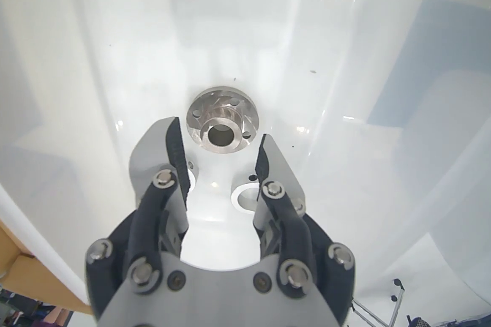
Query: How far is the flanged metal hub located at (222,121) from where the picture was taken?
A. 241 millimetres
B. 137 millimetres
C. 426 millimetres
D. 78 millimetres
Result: B. 137 millimetres
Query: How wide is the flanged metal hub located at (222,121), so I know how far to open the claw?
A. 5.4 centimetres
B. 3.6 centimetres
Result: A. 5.4 centimetres
